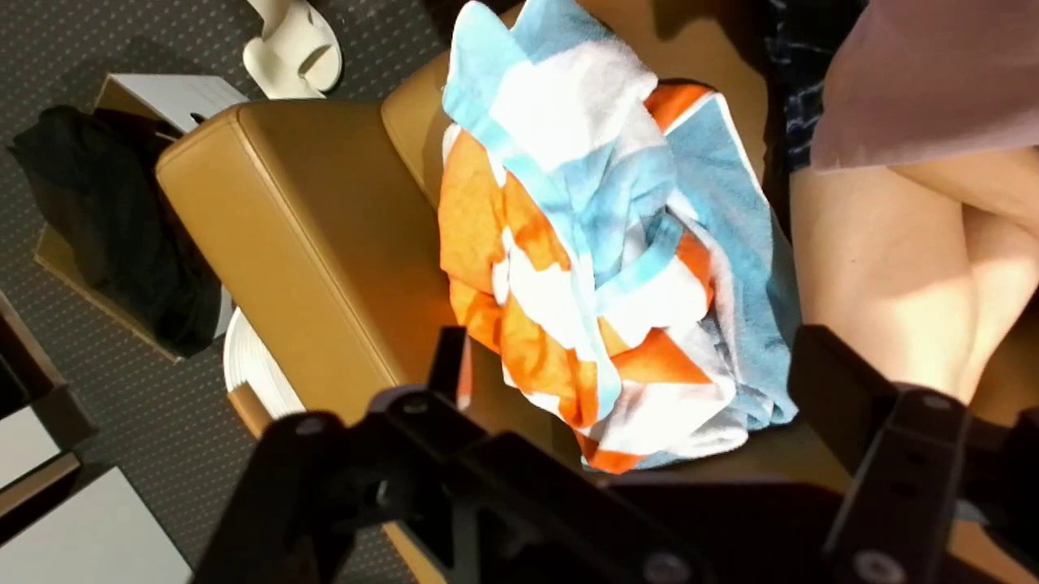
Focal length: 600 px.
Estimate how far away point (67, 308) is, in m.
1.424
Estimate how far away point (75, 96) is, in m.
1.247
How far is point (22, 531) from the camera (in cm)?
132.4
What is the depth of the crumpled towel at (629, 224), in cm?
60.2
